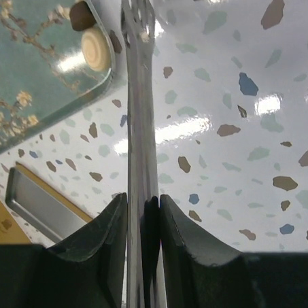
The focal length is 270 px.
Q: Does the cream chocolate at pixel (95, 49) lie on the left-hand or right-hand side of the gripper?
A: left
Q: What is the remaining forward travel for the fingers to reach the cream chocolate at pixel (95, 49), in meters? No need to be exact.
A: about 0.15 meters
